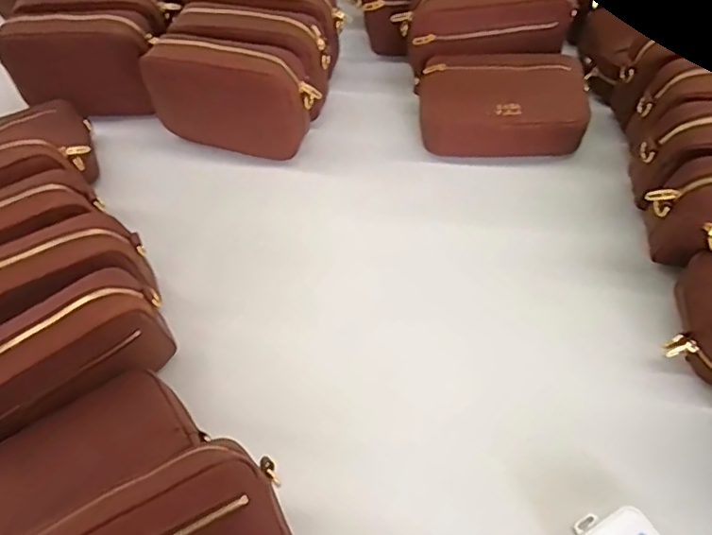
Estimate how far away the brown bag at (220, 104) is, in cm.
69.1
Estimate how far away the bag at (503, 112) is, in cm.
68.8
